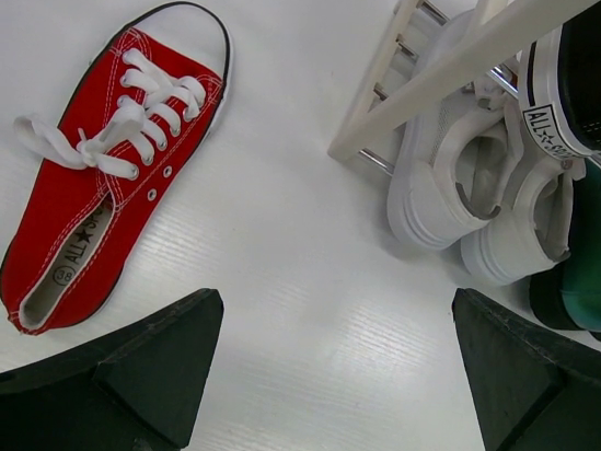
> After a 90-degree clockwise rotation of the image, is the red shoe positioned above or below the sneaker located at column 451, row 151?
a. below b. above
b
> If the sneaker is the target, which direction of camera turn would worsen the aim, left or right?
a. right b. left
b
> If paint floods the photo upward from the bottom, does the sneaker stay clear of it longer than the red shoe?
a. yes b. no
a
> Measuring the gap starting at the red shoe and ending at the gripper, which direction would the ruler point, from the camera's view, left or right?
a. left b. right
b
